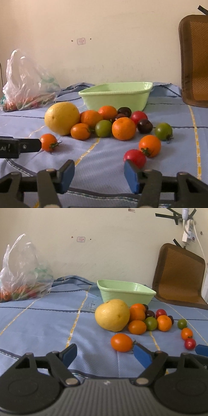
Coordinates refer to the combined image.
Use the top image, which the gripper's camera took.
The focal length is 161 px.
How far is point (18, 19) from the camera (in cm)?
56.0
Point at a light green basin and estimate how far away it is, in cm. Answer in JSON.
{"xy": [116, 95], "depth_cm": 33.0}
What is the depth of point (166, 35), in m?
0.412
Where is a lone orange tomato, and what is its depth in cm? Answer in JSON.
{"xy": [48, 142], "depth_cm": 23.6}
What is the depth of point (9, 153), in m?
0.142
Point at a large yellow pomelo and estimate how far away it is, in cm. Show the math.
Location: (62, 118)
Edge pixels: (51, 131), (73, 104)
Span in pixels = √((73 - 51)² + (131 - 104)²) = 35 px
Physical span ≈ 6.2 cm
Depth = focal length · physical span / span in pixels = 161 · 6.2 / 35 = 28.5 cm
